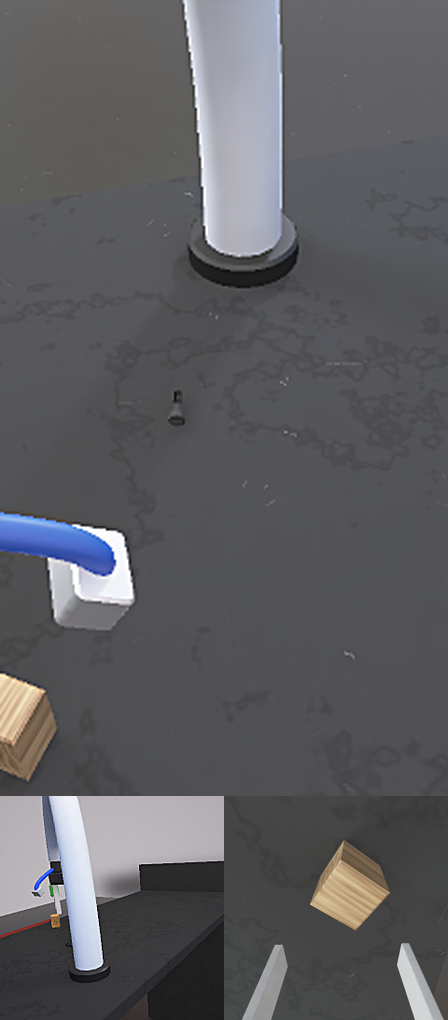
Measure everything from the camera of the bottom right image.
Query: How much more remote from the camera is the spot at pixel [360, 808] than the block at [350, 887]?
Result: 21 mm
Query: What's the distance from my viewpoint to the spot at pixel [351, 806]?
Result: 111 mm
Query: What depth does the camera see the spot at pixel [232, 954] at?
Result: 185 mm
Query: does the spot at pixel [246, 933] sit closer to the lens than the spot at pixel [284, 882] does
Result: no
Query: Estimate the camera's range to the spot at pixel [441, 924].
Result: 149 mm
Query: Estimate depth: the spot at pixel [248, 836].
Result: 125 mm
